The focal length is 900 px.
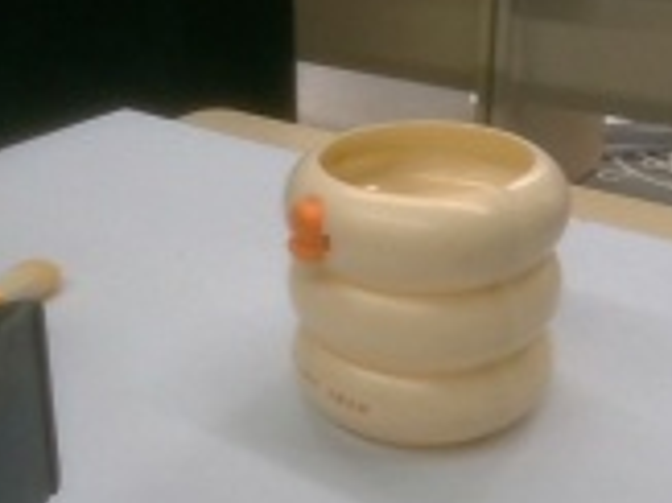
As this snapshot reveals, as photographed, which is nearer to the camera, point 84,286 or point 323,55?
point 84,286

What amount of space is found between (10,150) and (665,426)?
0.488 metres

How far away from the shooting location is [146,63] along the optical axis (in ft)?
2.522

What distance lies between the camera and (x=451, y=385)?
0.321 metres

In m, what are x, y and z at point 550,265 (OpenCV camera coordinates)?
(0.077, 0.005, 0.327)

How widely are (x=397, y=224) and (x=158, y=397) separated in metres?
0.140

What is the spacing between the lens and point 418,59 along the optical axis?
1.985 metres

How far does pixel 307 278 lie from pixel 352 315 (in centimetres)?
2.3

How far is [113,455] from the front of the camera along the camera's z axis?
1.106ft

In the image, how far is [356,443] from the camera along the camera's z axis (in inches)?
13.43

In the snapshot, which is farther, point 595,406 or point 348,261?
point 595,406

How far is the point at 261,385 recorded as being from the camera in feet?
1.236

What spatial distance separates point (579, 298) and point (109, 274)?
0.790ft

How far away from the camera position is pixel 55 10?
68.1cm

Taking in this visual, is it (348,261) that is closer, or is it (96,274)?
(348,261)

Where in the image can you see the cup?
(430,286)

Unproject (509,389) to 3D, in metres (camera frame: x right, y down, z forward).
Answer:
(0.063, 0.051, 0.331)

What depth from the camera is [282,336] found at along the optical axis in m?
0.413
